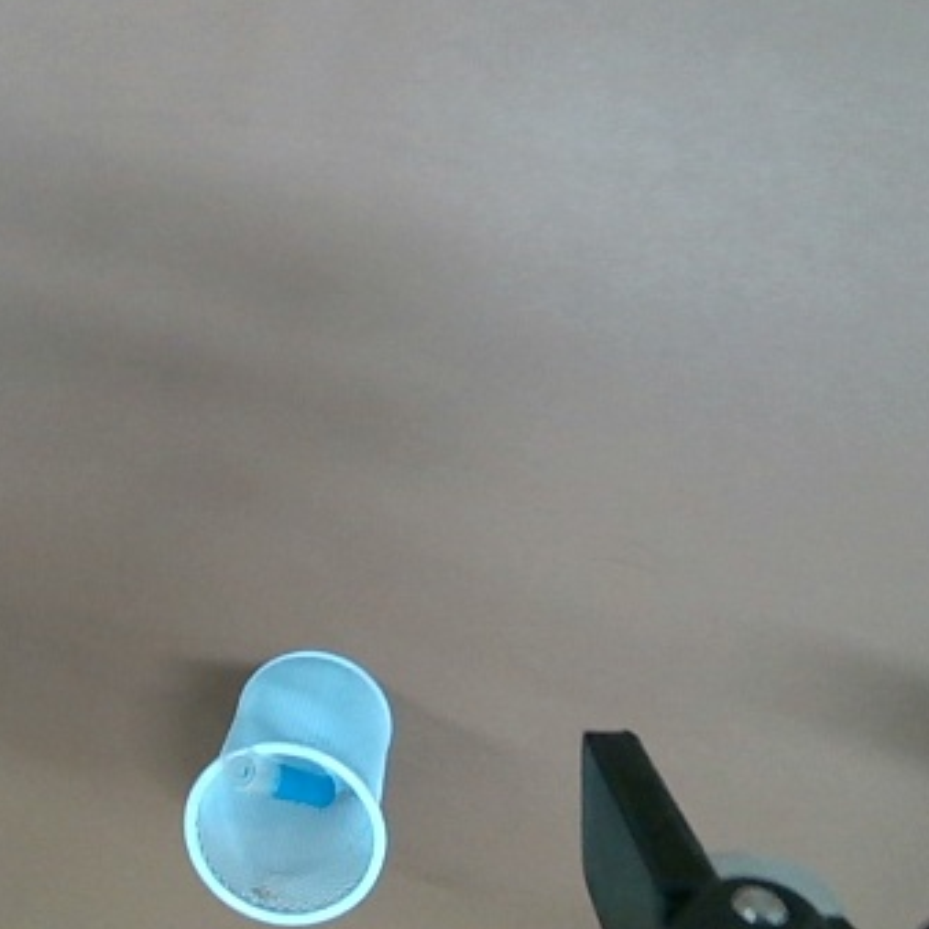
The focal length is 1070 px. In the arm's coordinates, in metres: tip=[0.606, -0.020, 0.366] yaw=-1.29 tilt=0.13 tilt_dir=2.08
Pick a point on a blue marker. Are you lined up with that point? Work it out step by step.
Blue marker: pixel (284, 787)
Where the gripper would land: (406, 378)
Offset right in the image ~ -0.061 m
Offset up in the image ~ -0.211 m
Image right, in the arm's axes = (cos(yaw), sin(yaw)) = (cos(-1.29), sin(-1.29)) = (0.277, -0.961)
Image up, in the arm's axes = (-sin(yaw), cos(yaw)) = (0.961, 0.277)
Move = offset right * image right + offset up * image up = -0.061 * (0.277, -0.961) + (-0.211) * (0.961, 0.277) = (-0.220, 0.000) m
Target = tip + move = (0.606, -0.020) + (-0.220, 0.000) = (0.386, -0.020) m
Length of the move = sqrt((-0.220)**2 + 0.000**2) = 0.220 m
Lined up (within 0.02 m)? 0.220 >= 0.02, so no
